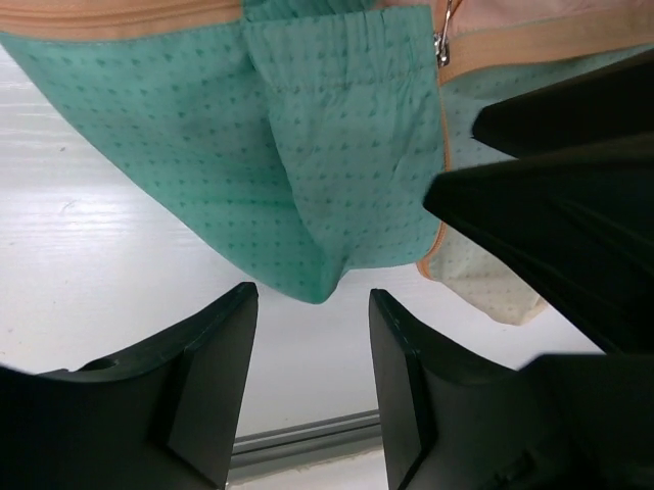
How much distance separates the camera from the teal hem at <307, 153>? Round it.
14 centimetres.

How much distance separates the camera from the point at <32, 40>? Round it.
11 centimetres.

How much distance separates the camera from the point at <497, 116>? Round it.
16 centimetres.

How much distance separates the camera from the point at <605, 248>? Round it.
10 centimetres.

How much distance separates the camera from the point at <96, 200>? Round it.
17 centimetres.

How much distance separates the camera from the point at <78, 294>? Round it.
19 centimetres.

What's the distance to the point at <611, 309> from the camera position? Round it.
About 11 centimetres from the camera.

What's the depth to the point at <483, 111>? Round it.
Estimated at 16 centimetres.

